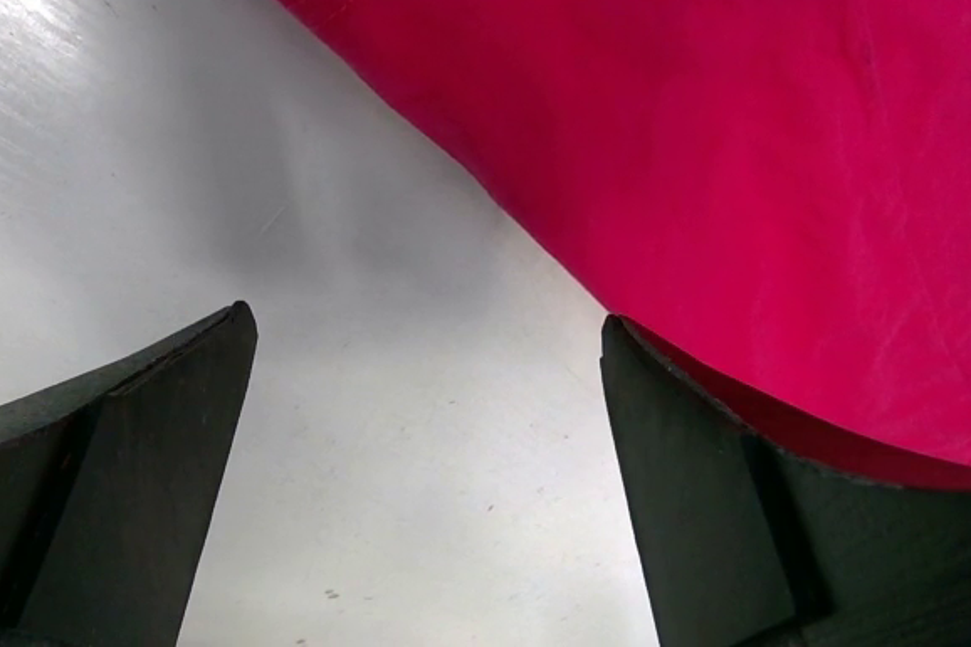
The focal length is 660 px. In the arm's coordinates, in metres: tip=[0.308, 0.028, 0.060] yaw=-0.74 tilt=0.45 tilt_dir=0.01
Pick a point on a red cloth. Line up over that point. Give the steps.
Red cloth: pixel (706, 54)
Spot straight below the gripper: (373, 214)
Offset right in the image ≈ 0.100 m
Offset up in the image ≈ 0.039 m
Image right, in the arm's axes = (cos(yaw), sin(yaw)) = (cos(-0.74), sin(-0.74)) = (0.738, -0.674)
Image up, in the arm's axes = (-sin(yaw), cos(yaw)) = (0.674, 0.738)
Move = offset right · image right + offset up · image up = 0.100 · (0.738, -0.674) + 0.039 · (0.674, 0.738) = (0.100, -0.039) m
Goal = tip + move = (0.308, 0.028) + (0.100, -0.039) = (0.408, -0.011) m
Length of the move = √(0.100² + (-0.039)²) = 0.107 m
Lined up to begin with (within 0.02 m)? 0.107 ≥ 0.02, so no
